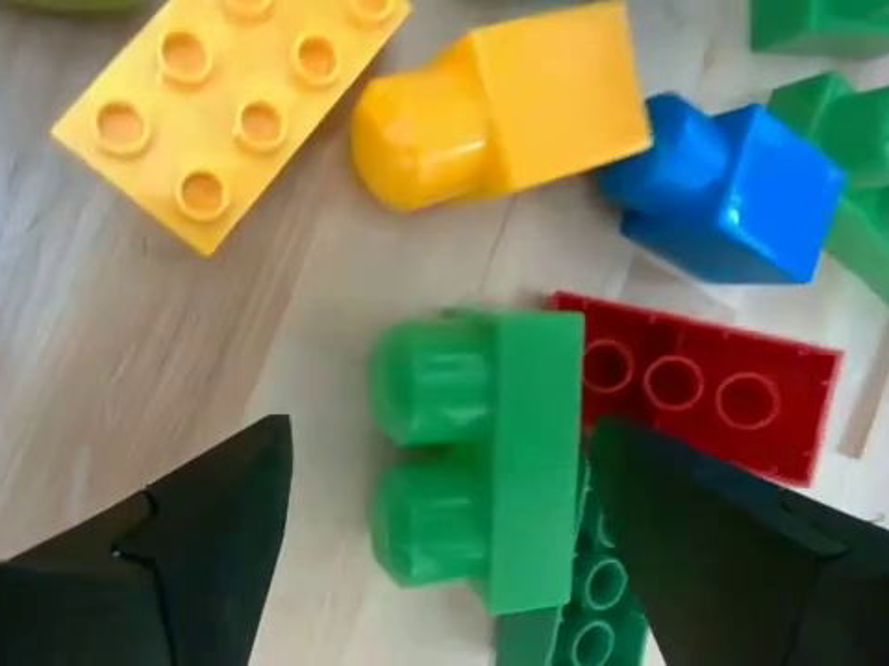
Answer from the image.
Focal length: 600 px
Input: Swinging the camera left or right would put the blue brick near (x=728, y=185) closer to the centre of view. Which is it?
Options: right | left
Output: right
Input: Suppose the planner flips the frame vertically. Which side, right or left, holds the blue brick near (x=728, y=185)?
Options: right | left
Output: right
